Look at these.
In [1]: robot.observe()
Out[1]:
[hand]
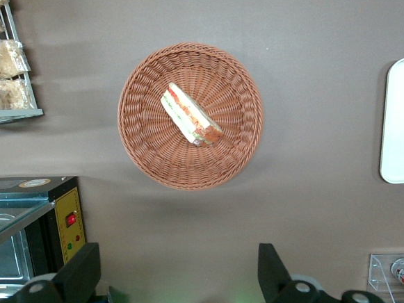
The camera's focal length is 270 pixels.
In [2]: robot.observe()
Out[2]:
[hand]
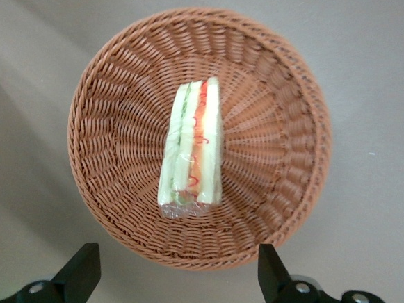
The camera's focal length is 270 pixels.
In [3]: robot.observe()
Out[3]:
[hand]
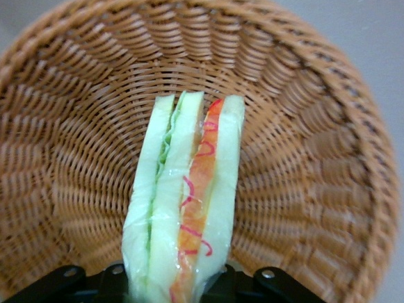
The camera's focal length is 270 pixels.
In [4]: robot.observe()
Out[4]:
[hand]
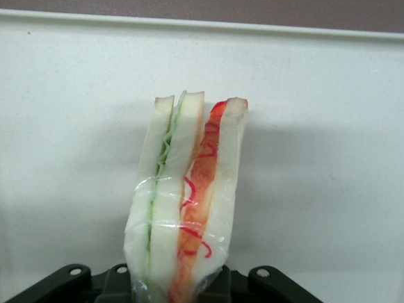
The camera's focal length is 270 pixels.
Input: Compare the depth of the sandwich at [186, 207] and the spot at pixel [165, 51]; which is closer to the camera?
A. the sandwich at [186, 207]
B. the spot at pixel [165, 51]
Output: A
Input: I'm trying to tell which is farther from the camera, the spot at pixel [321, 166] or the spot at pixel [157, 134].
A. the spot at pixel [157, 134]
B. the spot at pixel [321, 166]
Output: B
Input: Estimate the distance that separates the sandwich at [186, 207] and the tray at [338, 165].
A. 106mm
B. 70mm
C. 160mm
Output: C
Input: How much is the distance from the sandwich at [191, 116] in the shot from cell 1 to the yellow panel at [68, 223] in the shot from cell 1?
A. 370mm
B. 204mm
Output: A
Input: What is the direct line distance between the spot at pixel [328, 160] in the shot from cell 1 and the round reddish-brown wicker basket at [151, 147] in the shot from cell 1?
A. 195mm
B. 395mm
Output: B
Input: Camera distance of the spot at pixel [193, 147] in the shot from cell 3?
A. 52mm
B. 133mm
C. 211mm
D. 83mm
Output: B
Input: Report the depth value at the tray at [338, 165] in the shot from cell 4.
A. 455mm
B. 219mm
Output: B
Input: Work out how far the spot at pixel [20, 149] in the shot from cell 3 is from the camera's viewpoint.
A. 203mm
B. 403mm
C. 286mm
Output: A
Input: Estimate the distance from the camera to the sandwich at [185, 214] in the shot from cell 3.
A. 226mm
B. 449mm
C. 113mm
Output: C
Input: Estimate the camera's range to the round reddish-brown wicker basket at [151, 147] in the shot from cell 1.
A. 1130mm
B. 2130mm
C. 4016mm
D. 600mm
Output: D
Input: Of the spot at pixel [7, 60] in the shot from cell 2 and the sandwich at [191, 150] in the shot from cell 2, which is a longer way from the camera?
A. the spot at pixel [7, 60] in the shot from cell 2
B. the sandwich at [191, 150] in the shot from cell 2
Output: A
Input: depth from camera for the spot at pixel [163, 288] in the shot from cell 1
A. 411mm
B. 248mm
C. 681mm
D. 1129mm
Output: C
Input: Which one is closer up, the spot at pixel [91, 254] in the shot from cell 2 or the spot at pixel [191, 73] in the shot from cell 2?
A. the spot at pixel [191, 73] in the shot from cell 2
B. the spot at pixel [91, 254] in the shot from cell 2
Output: B
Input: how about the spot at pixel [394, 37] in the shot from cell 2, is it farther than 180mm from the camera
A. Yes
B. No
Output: A
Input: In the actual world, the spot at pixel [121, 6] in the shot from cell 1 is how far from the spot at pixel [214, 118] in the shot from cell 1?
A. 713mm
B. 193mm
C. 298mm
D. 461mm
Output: C
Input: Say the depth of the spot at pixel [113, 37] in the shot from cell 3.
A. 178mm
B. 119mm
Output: A
